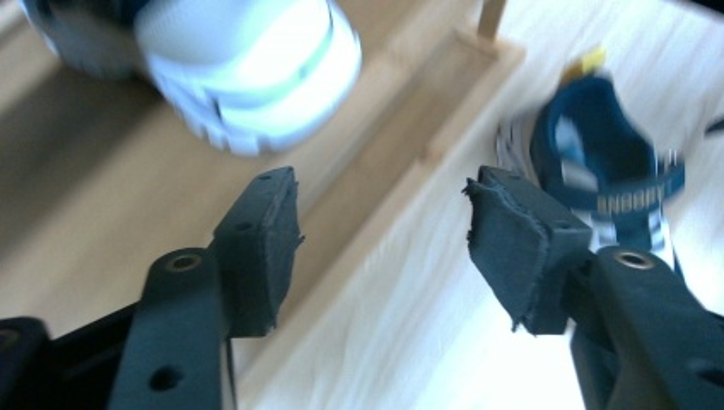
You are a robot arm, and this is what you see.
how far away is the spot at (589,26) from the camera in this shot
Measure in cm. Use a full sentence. From where the picture was taken, the spot at (589,26) is about 39.8 cm away.
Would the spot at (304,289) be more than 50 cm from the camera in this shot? no
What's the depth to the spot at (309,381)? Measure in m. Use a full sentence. Along the camera's viewing axis, the spot at (309,381) is 0.307 m out.
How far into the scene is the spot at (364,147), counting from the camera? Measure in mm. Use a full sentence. The spot at (364,147) lies at roughly 371 mm from the camera.
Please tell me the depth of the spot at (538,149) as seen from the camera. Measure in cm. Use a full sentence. From the lens, the spot at (538,149) is about 28.6 cm away.
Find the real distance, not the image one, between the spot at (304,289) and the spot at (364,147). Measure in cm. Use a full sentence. The segment joining the spot at (304,289) and the spot at (364,147) has a length of 14.9 cm.
